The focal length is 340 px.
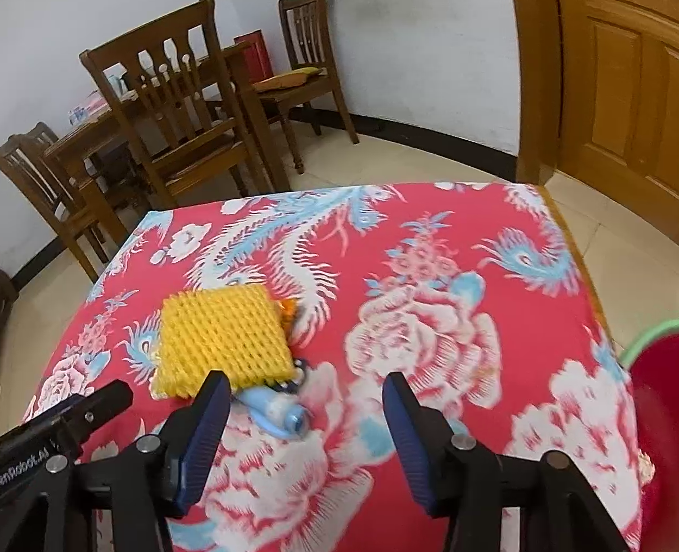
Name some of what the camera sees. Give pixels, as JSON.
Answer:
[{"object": "wooden door", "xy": [638, 74]}, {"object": "foam net", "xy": [222, 346]}]

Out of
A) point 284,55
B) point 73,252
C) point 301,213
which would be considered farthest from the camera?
point 284,55

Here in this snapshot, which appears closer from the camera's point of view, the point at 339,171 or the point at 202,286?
the point at 202,286

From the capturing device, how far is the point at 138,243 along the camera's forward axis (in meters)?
0.415

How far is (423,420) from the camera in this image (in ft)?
0.290

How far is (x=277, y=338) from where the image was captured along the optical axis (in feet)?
0.688

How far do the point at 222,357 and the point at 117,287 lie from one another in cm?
26.8

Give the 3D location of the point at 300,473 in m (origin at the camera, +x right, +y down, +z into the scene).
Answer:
(-0.022, 0.120, 0.177)

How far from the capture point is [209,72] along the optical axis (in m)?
0.860

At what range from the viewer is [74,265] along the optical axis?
163.2cm

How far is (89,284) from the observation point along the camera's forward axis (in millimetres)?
1424

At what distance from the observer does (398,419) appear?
0.098 meters

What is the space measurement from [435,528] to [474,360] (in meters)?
0.113

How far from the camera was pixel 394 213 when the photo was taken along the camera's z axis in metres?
0.337

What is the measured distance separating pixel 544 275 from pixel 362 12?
160.0 centimetres

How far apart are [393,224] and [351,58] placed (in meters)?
1.606

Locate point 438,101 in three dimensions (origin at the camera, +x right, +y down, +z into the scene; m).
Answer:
(0.460, -0.789, 1.326)

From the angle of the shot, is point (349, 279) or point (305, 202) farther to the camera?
point (305, 202)
